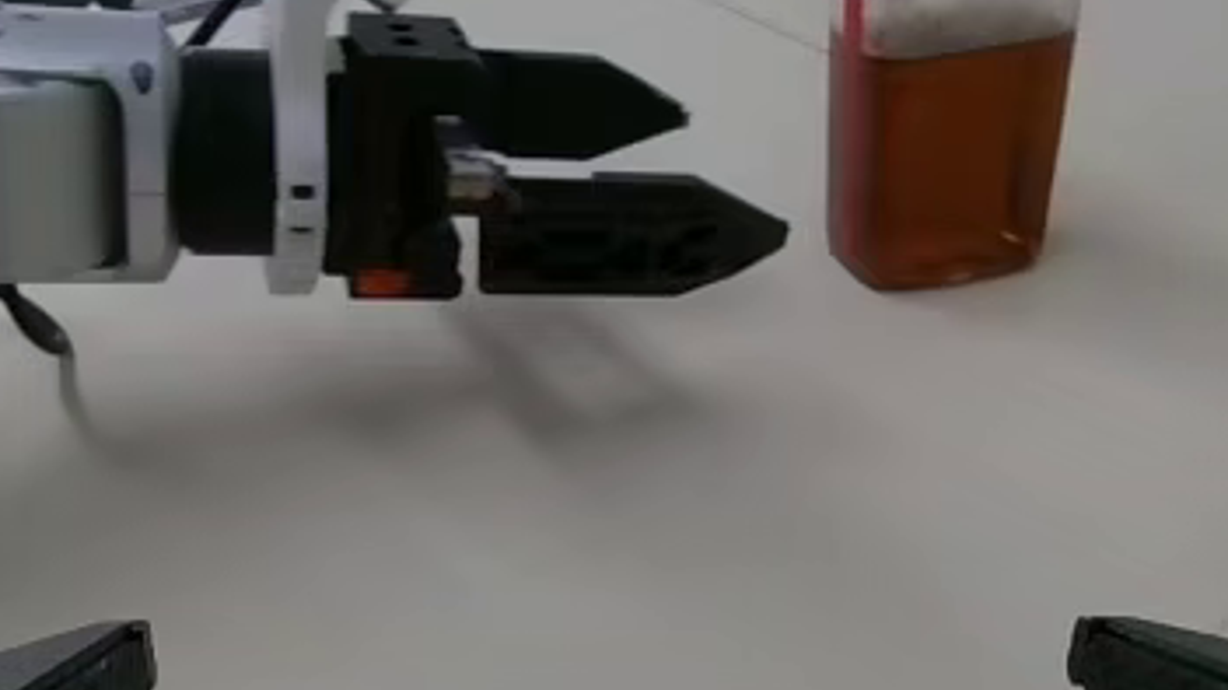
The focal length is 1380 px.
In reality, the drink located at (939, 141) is 57 mm wide.
